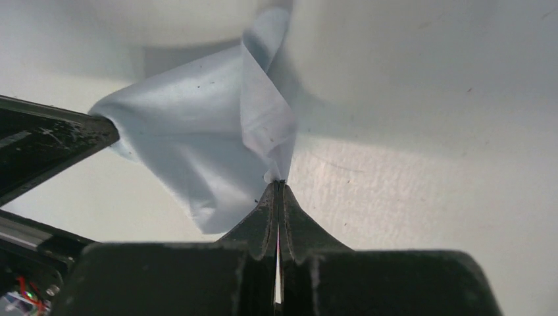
Which is more close to camera, pixel (95, 79) or pixel (522, 178)?
Pixel (522, 178).
Find the distance between pixel (376, 133) and the camera.
16.6 centimeters.
Estimate depth: pixel (59, 27).
20.2 centimeters.
